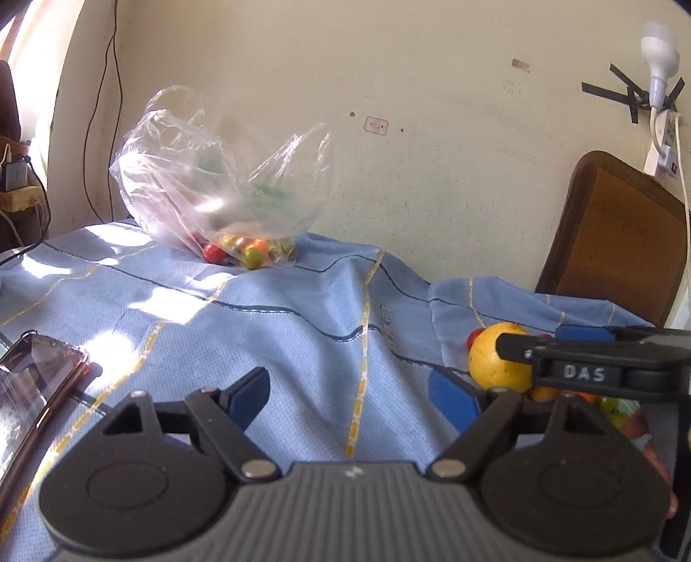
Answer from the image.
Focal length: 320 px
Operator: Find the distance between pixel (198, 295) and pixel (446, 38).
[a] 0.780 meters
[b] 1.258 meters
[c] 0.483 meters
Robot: c
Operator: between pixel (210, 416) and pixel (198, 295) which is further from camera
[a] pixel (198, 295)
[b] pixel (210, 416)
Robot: a
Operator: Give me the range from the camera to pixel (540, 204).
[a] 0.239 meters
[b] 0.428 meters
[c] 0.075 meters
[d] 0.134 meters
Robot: b
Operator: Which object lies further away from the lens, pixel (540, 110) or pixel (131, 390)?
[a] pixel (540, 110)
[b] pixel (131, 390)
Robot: a
